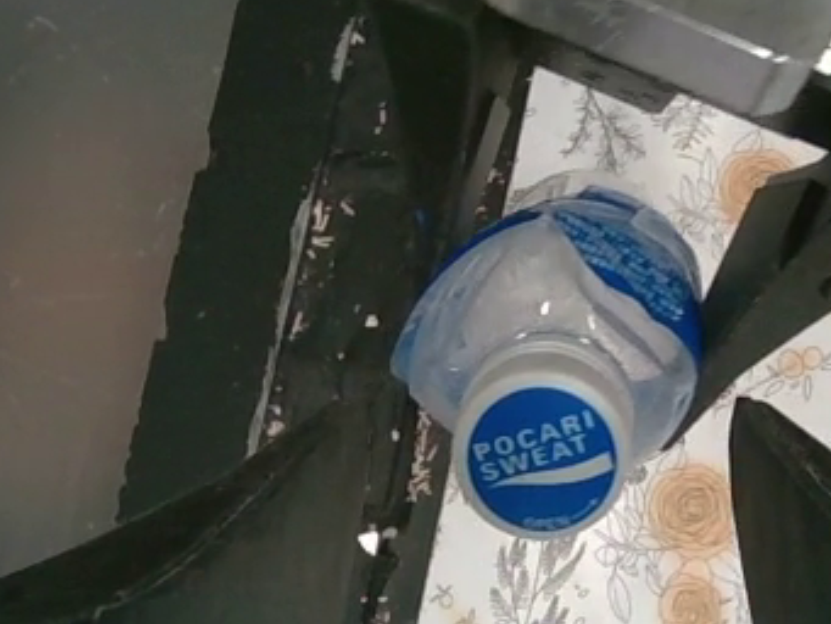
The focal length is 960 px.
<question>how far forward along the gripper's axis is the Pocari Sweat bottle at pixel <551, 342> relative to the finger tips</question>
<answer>2.3 centimetres</answer>
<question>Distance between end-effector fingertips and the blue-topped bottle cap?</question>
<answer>0.9 centimetres</answer>
